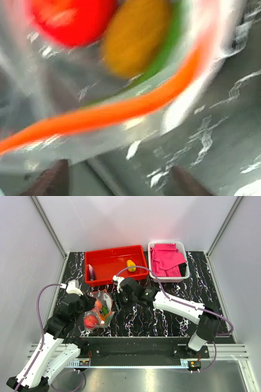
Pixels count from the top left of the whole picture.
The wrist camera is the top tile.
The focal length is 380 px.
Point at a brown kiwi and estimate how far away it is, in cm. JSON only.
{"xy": [135, 32], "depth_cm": 28.7}
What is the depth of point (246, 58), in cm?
29.4
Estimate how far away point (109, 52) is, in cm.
29.7
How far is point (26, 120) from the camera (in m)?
0.41
